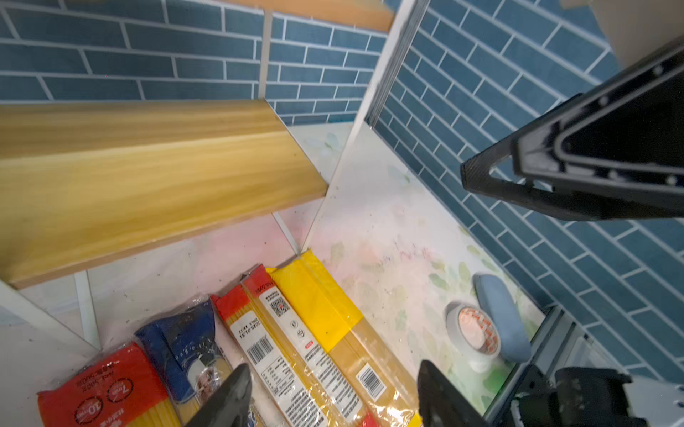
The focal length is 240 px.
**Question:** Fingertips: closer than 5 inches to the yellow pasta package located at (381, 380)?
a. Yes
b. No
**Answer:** b

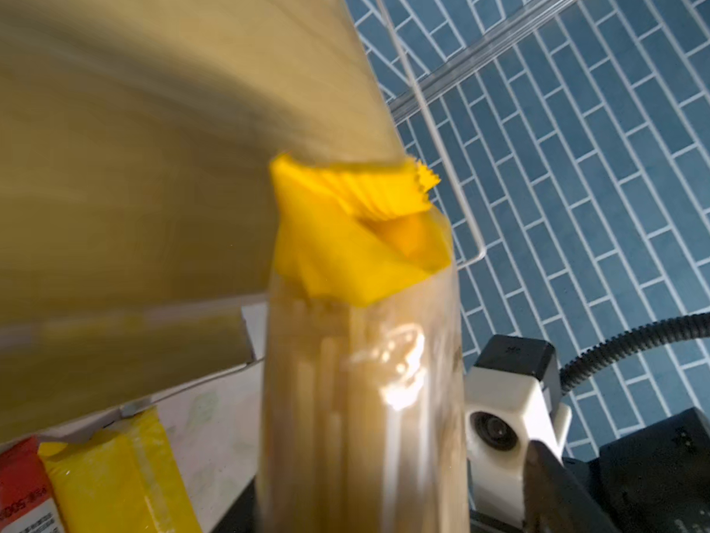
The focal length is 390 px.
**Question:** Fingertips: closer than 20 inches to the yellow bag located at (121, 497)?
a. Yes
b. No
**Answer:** a

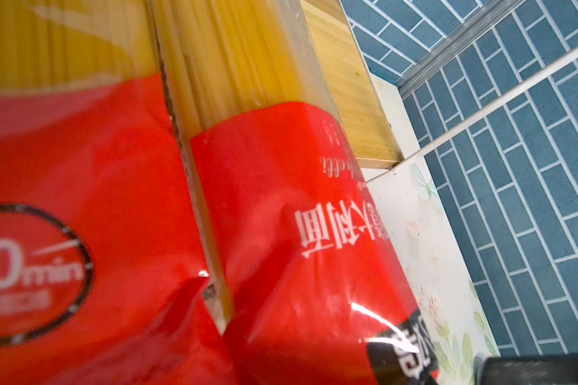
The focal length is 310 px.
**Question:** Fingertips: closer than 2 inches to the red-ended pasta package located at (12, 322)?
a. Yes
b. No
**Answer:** b

